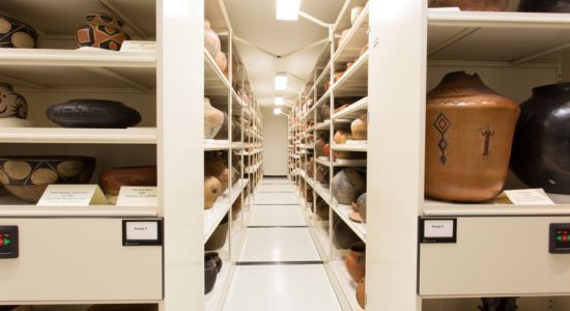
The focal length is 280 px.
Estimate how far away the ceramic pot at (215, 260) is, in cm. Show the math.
Edges: (217, 252), (217, 271)
Real size ≈ 13.5 cm
Size in the image = 271 - 252 = 19 px
Depth = focal length * real size / size in the image = 280 * 13.5 / 19 = 198.9 cm
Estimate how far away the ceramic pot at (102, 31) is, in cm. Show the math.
Edges: (75, 32), (130, 37)
Real size ≈ 19.4 cm
Size in the image = sqrt((130 - 75)^2 + (37 - 32)^2) = 55 px
Depth = focal length * real size / size in the image = 280 * 19.4 / 55 = 98.8 cm
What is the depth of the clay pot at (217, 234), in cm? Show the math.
Edges: (228, 216), (204, 249)
Real size ≈ 34.0 cm
Size in the image = sqrt((228 - 204)^2 + (249 - 216)^2) = 41 px
Depth = focal length * real size / size in the image = 280 * 34.0 / 41 = 232.2 cm
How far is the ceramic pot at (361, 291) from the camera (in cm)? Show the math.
Edges: (362, 278), (363, 309)
Real size ≈ 17.1 cm
Size in the image = sqrt((363 - 362)^2 + (309 - 278)^2) = 31 px
Depth = focal length * real size / size in the image = 280 * 17.1 / 31 = 154.5 cm
